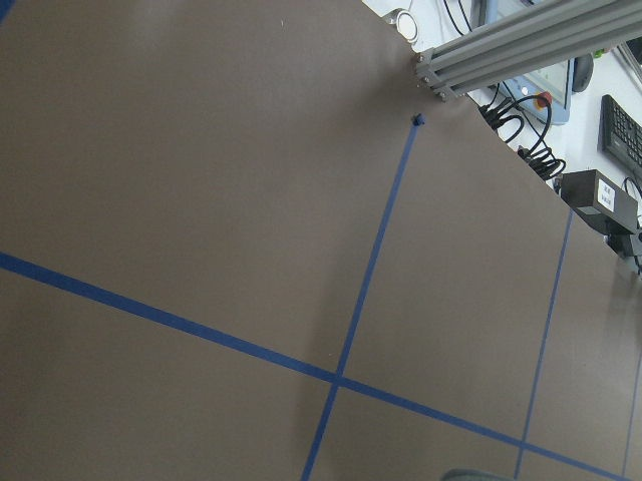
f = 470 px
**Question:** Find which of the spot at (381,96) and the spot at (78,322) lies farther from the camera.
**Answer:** Comparing the spot at (78,322) and the spot at (381,96), the more distant object is the spot at (381,96).

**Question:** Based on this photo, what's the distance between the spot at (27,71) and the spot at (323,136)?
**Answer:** The 3D distance between the spot at (27,71) and the spot at (323,136) comes to 26.3 centimetres.

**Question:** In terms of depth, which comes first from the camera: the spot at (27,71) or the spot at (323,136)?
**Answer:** Weighing the spot at (27,71) against the spot at (323,136) for camera distance, the nearer is the spot at (27,71).

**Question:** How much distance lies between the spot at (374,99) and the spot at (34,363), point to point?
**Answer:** Taking depth into account, the spot at (374,99) and the spot at (34,363) are 41.6 centimetres apart.

